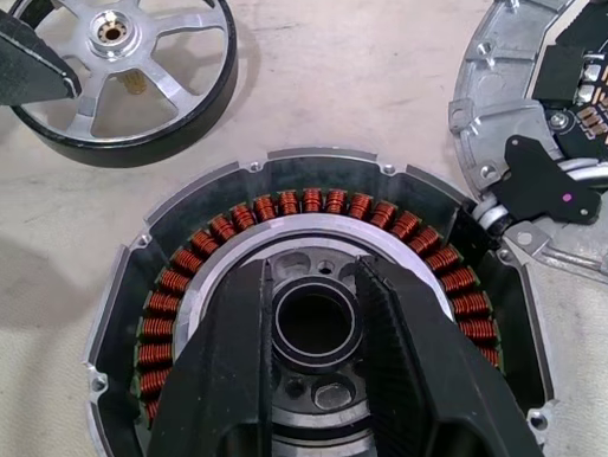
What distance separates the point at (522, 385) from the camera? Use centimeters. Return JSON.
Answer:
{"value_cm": 9.5}
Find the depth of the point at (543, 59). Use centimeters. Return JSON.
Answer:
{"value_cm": 11.5}
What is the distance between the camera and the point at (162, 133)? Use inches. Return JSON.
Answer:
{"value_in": 5.7}
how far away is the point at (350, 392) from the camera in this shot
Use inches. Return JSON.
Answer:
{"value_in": 3.7}
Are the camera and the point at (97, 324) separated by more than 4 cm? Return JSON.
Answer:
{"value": true}
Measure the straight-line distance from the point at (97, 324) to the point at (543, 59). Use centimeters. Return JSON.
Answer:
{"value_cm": 11.9}
